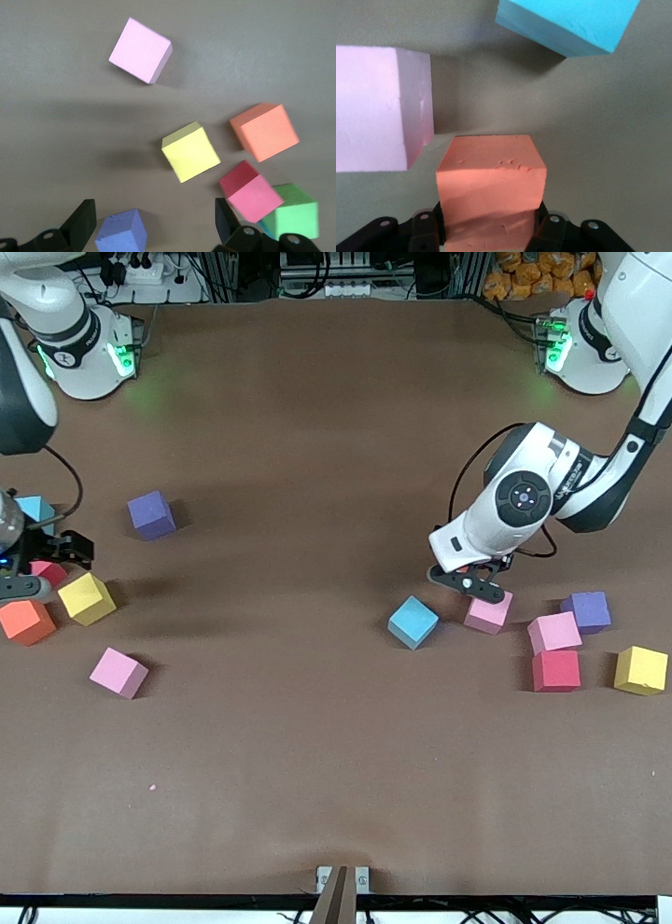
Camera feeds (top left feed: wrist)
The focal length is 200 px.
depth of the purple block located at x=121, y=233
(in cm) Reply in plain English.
The camera sees the purple block located at x=121, y=233 at a depth of 31.4 cm.
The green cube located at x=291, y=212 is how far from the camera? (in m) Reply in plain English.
Looking through the camera, the green cube located at x=291, y=212 is about 0.300 m away.
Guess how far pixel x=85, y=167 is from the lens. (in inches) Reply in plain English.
Pixel x=85, y=167 appears at a camera distance of 14.0 in.
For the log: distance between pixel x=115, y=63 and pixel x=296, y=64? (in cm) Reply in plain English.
Pixel x=296, y=64 lies at a distance from pixel x=115, y=63 of about 27.0 cm.
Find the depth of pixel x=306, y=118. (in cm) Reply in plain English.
The z-distance from the camera to pixel x=306, y=118 is 32.7 cm.
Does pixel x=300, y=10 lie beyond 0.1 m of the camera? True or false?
true
